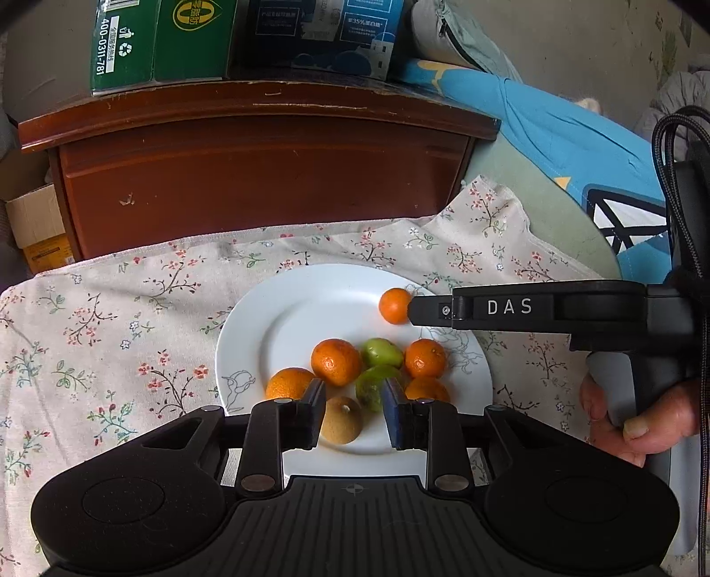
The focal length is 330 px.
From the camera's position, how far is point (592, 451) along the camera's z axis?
0.199 feet

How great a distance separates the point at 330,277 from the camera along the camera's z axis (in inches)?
11.40

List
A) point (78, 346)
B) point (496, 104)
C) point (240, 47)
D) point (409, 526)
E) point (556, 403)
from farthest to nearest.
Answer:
point (240, 47) > point (496, 104) > point (556, 403) > point (78, 346) > point (409, 526)

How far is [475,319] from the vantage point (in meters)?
0.140

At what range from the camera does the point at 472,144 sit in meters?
0.360

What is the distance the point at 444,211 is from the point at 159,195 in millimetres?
321

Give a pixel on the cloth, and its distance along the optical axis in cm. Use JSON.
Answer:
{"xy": [112, 318], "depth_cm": 22.1}

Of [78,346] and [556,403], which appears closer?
[78,346]

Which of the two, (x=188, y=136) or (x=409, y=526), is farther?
(x=188, y=136)

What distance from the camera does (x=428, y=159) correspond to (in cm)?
34.4

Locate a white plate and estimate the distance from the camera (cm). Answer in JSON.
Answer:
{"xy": [285, 318], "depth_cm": 25.4}

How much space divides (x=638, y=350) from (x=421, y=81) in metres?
0.486

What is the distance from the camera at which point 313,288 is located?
27.8 cm

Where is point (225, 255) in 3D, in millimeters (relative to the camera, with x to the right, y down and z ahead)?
(-120, -47, 286)

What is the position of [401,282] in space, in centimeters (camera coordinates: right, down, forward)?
(4.2, -2.2, 30.2)

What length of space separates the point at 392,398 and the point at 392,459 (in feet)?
0.293

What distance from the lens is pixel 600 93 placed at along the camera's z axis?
2.466 ft

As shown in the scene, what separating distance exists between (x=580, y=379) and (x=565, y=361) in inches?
1.04

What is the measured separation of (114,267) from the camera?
252 millimetres
